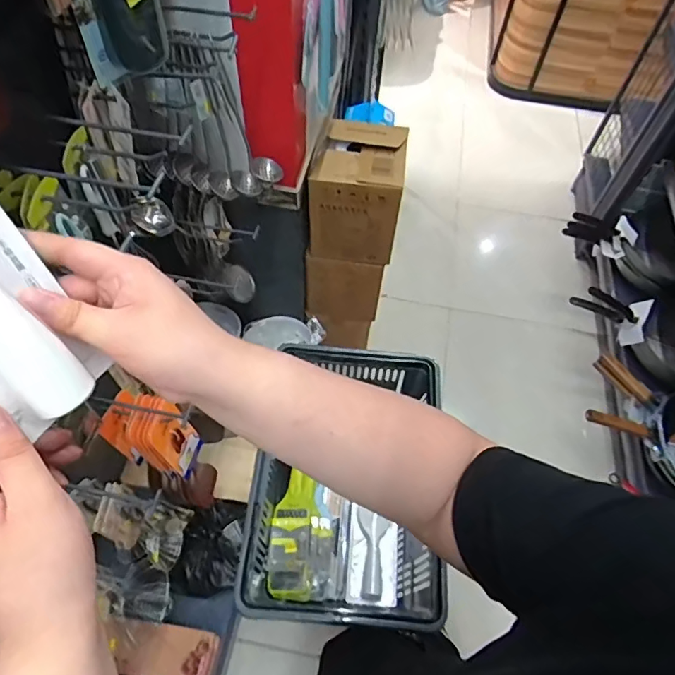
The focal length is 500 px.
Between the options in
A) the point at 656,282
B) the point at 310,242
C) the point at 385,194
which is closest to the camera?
the point at 385,194

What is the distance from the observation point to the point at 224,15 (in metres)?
0.82

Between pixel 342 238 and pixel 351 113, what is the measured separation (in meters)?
0.59

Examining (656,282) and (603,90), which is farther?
(603,90)

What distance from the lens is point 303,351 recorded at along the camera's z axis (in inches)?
39.47

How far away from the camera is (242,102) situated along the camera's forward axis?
3.133 ft

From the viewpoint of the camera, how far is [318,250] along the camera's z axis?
4.383 ft

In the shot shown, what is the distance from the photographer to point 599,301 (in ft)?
5.53

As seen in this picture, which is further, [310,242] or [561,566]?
[310,242]

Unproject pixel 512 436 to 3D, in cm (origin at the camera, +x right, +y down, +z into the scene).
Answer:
(65.1, 36.8, 186.0)

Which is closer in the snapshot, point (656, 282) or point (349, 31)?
point (349, 31)

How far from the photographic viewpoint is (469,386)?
187.7cm

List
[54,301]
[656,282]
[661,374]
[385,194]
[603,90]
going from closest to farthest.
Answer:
[54,301], [385,194], [661,374], [656,282], [603,90]

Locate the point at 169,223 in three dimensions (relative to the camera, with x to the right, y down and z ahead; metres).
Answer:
(-0.296, -0.201, 0.886)

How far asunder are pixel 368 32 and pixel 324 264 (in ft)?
2.49

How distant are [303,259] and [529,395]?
3.166 feet

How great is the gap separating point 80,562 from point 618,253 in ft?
6.39

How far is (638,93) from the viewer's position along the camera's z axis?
1.99 m

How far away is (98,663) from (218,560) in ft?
3.45

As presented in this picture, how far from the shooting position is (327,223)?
125.1 cm

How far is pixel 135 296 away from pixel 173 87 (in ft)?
2.19

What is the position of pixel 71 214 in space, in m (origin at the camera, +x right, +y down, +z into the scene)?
(-0.335, -0.155, 0.633)

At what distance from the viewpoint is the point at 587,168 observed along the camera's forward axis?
7.597 feet
